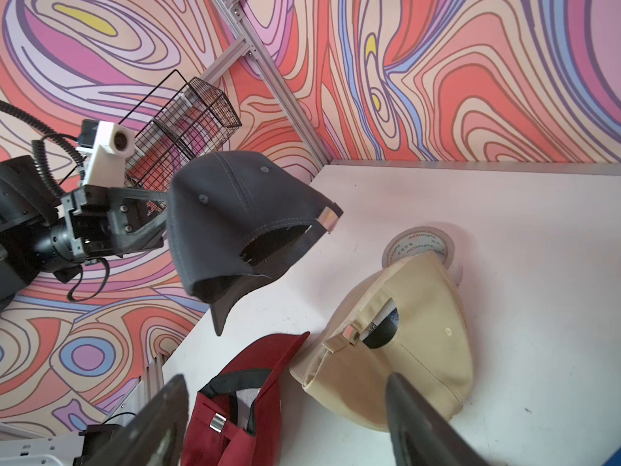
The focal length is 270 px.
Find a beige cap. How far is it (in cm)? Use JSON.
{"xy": [343, 371], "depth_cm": 29.1}
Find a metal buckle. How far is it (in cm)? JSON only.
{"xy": [219, 420], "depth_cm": 39.9}
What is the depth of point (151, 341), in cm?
72.2
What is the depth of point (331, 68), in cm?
57.7
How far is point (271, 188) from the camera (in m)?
0.268
